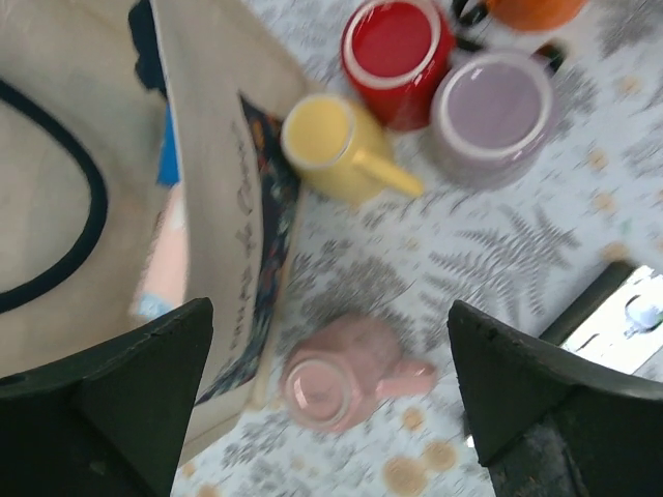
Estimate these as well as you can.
Find the depth of the pink mug seen at (350, 367). (Unit: centimeters) Format: JSON
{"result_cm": 27.7}

Relative to my gripper, is the red mug seen at (397, 41) on the left or the right? Format: JSON
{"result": "right"}

Which of the lilac mug seen at (493, 111) and the yellow mug seen at (335, 144) sits nearer to my fingertips? Format: JSON
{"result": "yellow mug"}

What forward distance along the gripper's axis separates the fingertips from the red mug seen at (397, 41)? (Unit: centimeters) Format: JSON
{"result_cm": 22.5}

How far to the side of the end effector does the pink mug seen at (350, 367) lie? (Unit: centimeters) Format: JSON Use signs: + is right.
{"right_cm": 1.4}

